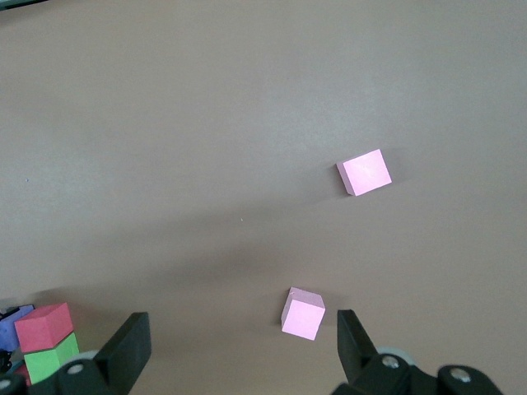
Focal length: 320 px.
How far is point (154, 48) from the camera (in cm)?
56.7
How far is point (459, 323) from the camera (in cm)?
59.6
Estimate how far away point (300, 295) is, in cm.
57.1
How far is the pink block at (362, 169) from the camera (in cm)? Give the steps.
True span ≈ 5.8 cm
Opposite edges: (358, 157), (371, 190)
Span in the image = √((371 - 358)² + (190 - 157)²) = 35 px
Depth = focal length · true span / span in the image = 320 · 5.8 / 35 = 53.0 cm
